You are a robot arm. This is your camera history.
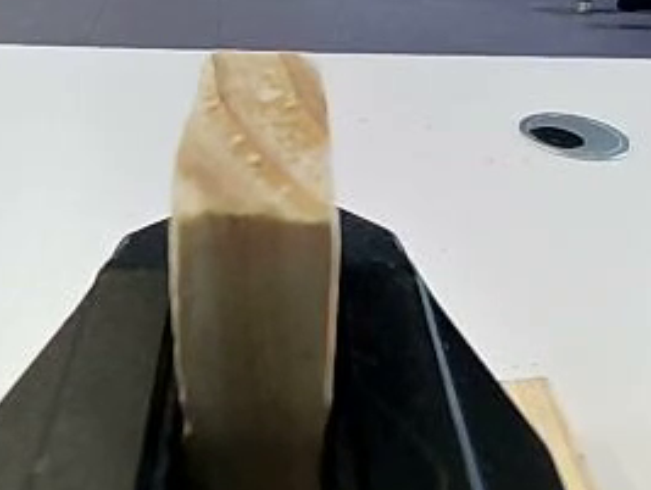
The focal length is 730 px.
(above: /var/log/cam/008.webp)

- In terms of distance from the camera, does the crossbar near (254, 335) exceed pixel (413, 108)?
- nope
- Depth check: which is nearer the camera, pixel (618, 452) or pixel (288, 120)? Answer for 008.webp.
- pixel (288, 120)
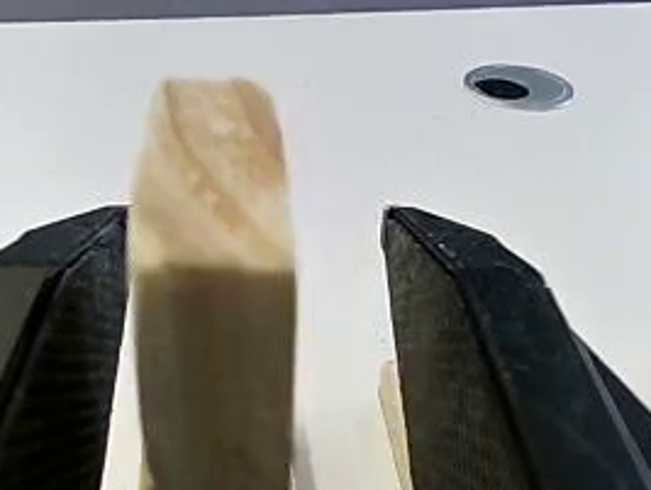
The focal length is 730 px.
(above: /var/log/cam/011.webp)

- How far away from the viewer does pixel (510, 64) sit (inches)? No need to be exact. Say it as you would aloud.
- seventeen inches
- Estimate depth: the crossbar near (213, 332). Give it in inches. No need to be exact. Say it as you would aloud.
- three inches
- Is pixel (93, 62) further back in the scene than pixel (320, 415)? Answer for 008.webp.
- yep
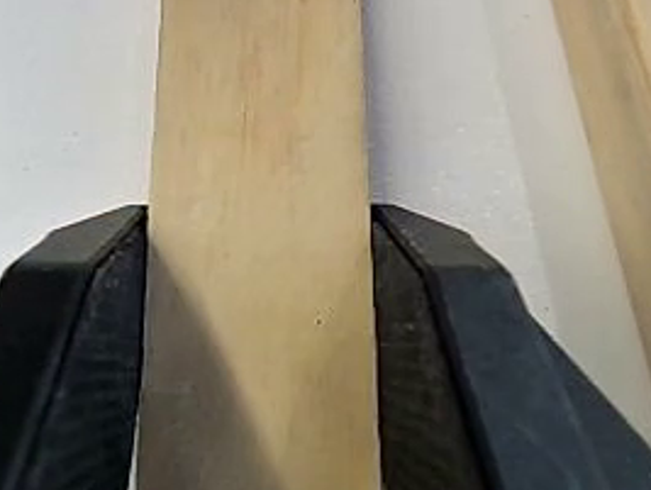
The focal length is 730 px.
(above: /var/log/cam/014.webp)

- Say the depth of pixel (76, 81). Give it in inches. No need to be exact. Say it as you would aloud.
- four inches
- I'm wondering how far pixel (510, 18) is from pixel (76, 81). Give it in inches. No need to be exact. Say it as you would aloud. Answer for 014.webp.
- three inches
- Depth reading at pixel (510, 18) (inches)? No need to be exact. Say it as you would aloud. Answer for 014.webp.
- five inches
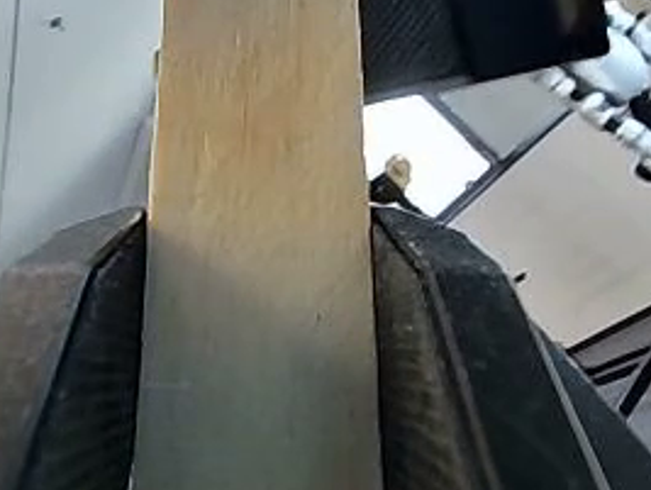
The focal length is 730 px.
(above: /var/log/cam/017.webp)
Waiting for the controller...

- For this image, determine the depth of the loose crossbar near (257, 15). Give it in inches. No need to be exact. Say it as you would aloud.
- four inches
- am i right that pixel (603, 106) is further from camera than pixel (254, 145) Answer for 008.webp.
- yep
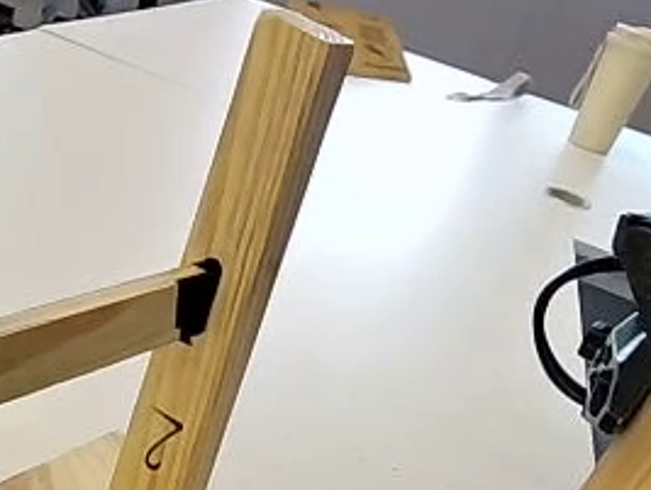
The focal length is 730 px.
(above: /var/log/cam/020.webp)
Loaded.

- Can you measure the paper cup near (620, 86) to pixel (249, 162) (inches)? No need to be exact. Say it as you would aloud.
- thirty-eight inches
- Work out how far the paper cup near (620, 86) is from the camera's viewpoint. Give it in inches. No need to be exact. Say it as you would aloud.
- forty-one inches
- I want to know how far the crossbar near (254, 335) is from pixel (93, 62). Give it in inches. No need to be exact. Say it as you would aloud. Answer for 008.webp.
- seventeen inches
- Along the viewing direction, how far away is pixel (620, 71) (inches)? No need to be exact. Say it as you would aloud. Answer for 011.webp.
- seventeen inches
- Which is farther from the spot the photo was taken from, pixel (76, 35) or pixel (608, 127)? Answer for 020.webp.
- pixel (608, 127)
